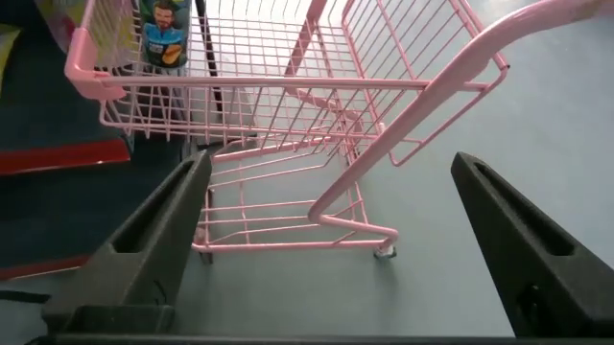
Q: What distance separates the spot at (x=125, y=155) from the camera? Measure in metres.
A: 0.547
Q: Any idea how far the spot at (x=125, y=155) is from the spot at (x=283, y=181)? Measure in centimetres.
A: 60.8
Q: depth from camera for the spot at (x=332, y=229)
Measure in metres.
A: 1.050
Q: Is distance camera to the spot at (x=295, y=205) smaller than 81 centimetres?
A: no
